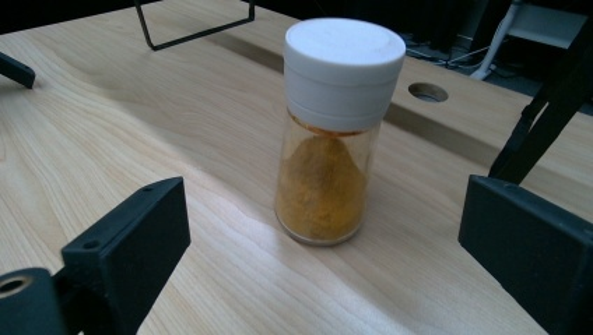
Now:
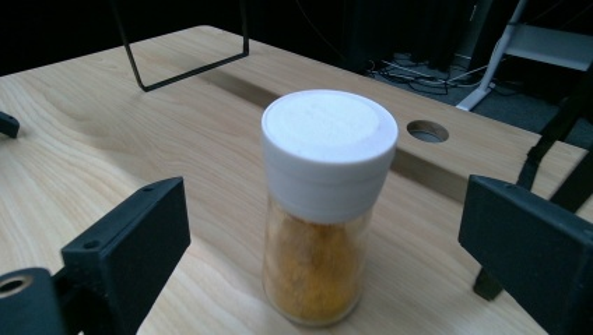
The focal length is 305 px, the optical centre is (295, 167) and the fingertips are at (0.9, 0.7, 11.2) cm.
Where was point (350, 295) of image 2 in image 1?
[355, 214]
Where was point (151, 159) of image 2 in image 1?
[164, 110]
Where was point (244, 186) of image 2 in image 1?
[253, 134]
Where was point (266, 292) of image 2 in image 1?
[278, 217]
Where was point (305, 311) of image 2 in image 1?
[315, 228]
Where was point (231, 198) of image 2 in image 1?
[242, 144]
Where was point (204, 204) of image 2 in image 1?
[217, 148]
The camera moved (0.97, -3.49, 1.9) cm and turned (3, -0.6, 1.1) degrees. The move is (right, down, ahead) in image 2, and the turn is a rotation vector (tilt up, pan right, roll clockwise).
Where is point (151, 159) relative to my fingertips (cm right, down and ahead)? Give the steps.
Match in image 1: (164, 110)
Lens distortion: small
With the camera's turn undone = (164, 110) rotated by (-3, 0.6, -1.1) degrees = (168, 129)
Parallax in y = 129 − 159 = -30 px
Pixels from centre = 129 − 167 = -38 px
Depth = (focal length × move down − pixels from centre × move ahead) ÷ parallax = (305 × (-3.49) − (-38) × 1.9) ÷ (-30) = (-1064.45 − (-72.2)) ÷ (-30) = -992.25 ÷ (-30) = 33.1 cm
Right of the camera = (x − centre x) × depth ÷ focal length = (151 − 295) × 33.1 ÷ 305 = -15.6 cm
Down from the camera = (y − centre y) × depth ÷ focal length = (159 − 167) × 33.1 ÷ 305 = -0.9 cm
Offset = (right, down, depth) − fingertips = (-15.6, -0.9, 33.1) − (0.9, 0.7, 11.2) = (-16.5, -1.6, 21.9) cm
Between the fingers? no
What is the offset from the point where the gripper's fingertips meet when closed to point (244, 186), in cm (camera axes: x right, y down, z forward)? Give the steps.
Match in image 1: (253, 134)
Lens distortion: small
With the camera's turn undone = (253, 134) rotated by (-3, 0.6, -1.1) degrees = (256, 151)
Parallax in y = 151 − 186 = -35 px
Pixels from centre = 151 − 167 = -16 px
Depth = (focal length × move down − pixels from centre × move ahead) ÷ parallax = (305 × (-3.49) − (-16) × 1.9) ÷ (-35) = (-1064.45 − (-30.4)) ÷ (-35) = -1034.05 ÷ (-35) = 29.5 cm
Right of the camera = (x − centre x) × depth ÷ focal length = (244 − 295) × 29.5 ÷ 305 = -4.9 cm
Down from the camera = (y − centre y) × depth ÷ focal length = (186 − 167) × 29.5 ÷ 305 = 1.8 cm
Offset = (right, down, depth) − fingertips = (-4.9, 1.8, 29.5) − (0.9, 0.7, 11.2) = (-5.8, 1.1, 18.3) cm
Between the fingers? no
